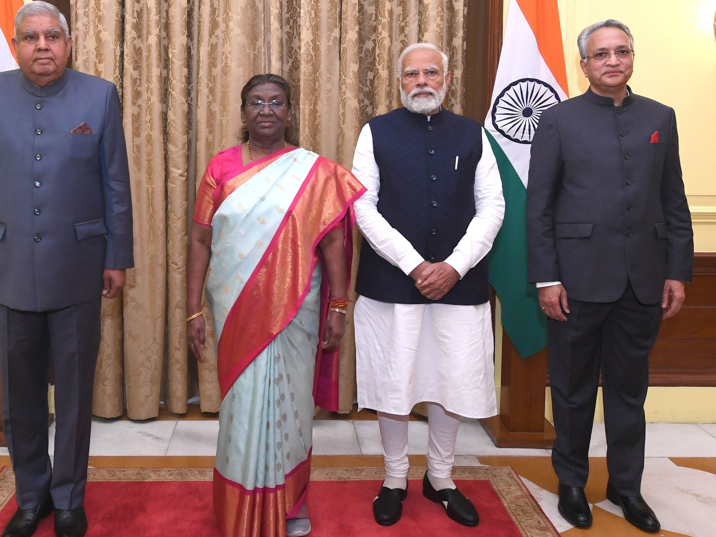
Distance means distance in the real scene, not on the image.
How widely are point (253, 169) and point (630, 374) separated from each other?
149cm

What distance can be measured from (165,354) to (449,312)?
5.82 feet

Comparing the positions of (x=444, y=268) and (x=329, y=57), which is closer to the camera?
(x=444, y=268)

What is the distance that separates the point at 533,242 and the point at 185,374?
73.5 inches

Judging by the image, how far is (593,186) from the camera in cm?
223

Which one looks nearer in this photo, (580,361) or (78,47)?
(580,361)

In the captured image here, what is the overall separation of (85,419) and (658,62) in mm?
3064

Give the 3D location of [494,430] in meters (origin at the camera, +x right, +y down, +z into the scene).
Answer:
(0.65, 0.77, 3.11)

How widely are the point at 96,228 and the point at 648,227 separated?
1.84 meters

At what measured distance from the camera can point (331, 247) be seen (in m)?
2.08

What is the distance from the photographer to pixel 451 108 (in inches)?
128

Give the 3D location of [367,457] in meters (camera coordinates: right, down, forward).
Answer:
(0.04, 0.84, 2.87)

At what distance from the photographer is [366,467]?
274 centimetres

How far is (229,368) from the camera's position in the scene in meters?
2.01

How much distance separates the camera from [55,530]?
206 centimetres

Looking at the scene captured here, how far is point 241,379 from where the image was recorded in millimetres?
1988

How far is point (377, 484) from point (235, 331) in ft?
3.29

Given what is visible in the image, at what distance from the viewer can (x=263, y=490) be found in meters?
1.99

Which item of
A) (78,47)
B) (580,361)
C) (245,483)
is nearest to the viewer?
(245,483)

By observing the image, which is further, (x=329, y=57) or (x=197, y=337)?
(x=329, y=57)

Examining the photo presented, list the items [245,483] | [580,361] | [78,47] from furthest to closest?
1. [78,47]
2. [580,361]
3. [245,483]

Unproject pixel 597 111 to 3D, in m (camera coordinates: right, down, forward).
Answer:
(0.82, -0.54, 2.27)

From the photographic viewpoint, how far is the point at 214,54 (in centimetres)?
310
